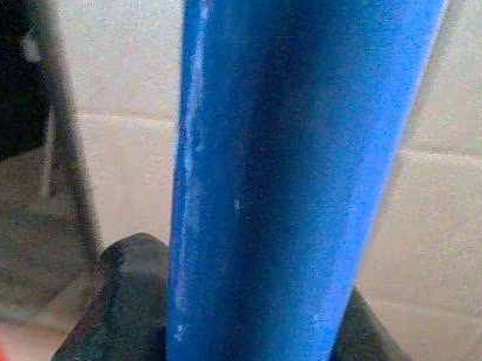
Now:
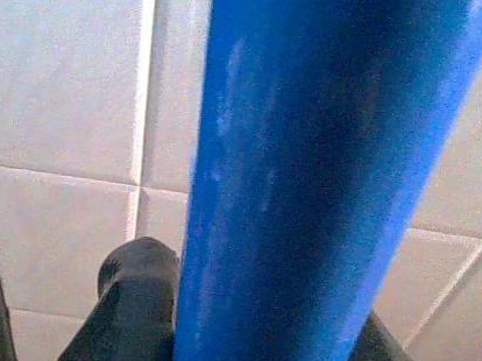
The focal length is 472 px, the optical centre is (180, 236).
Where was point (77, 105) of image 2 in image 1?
[152, 49]
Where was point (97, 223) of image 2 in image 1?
hidden
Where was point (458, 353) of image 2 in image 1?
out of view
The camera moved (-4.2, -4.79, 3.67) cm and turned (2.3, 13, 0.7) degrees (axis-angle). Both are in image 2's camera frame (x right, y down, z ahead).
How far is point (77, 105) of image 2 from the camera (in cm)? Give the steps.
In image 1: (152, 49)
Lens distortion: small
Without the rotation = (152, 49) rotated by (-2.3, -13, -0.7) degrees = (40, 65)
Parallax in y = 65 - 105 = -40 px
Pixels from centre = 65 - 236 = -171 px
Depth = (focal length * move down - pixels from centre * move ahead) / parallax = (472 * (-4.79) - (-171) * 3.67) / (-40) = (-2260.88 - (-627.57)) / (-40) = -1633.31 / (-40) = 40.8 cm
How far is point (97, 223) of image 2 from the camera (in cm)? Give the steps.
In image 1: hidden, so can't triangulate
Depth by eye: about 50.1 cm
